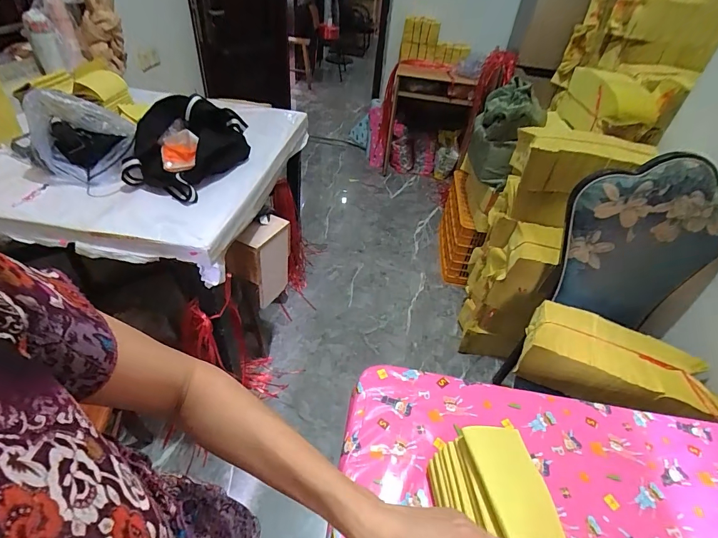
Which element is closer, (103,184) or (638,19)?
(103,184)

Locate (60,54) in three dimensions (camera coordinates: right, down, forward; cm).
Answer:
(-120.4, -86.3, 150.4)

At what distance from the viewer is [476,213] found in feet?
5.812

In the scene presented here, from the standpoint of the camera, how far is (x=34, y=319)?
0.751 ft

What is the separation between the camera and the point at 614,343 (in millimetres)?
1069

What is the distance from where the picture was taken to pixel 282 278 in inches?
61.32

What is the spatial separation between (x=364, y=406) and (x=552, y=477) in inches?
13.65

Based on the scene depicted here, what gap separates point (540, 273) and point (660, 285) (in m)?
0.337

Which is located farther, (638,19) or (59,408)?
(638,19)

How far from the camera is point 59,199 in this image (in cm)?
103.0

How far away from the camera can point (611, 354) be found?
103.8 centimetres

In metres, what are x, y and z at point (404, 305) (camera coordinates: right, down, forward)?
(0.232, 0.188, 1.912)

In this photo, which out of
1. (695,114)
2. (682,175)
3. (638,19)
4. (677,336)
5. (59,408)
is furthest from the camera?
(638,19)

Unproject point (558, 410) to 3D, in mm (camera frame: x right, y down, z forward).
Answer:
(393, 279, 737)

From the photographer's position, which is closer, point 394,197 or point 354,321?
point 354,321

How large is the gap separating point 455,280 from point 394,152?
1.272 meters

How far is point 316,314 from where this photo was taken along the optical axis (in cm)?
180.2

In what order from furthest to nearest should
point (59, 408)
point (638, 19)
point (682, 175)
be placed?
point (638, 19), point (682, 175), point (59, 408)

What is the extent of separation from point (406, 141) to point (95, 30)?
5.980 feet

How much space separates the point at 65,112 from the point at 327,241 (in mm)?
1383

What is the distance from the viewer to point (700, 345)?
1134 millimetres

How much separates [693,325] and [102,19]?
8.634ft

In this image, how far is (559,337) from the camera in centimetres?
109.4
